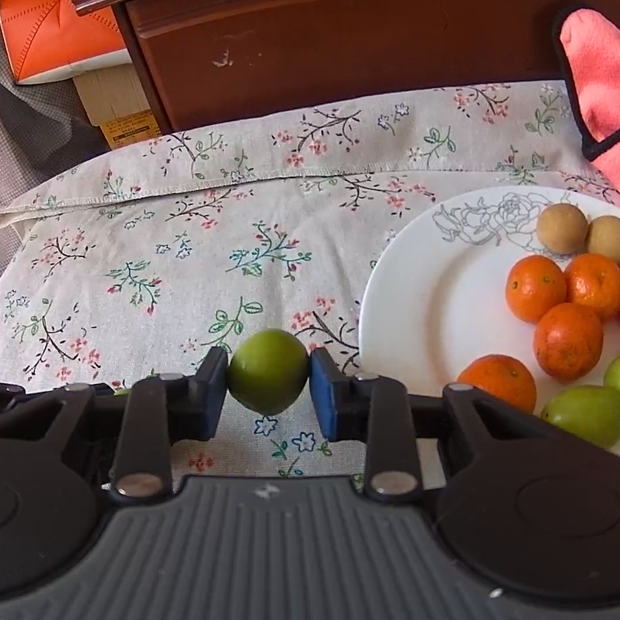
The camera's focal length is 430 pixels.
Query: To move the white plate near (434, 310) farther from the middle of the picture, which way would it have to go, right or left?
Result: right
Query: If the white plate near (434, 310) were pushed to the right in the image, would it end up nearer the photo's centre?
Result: no
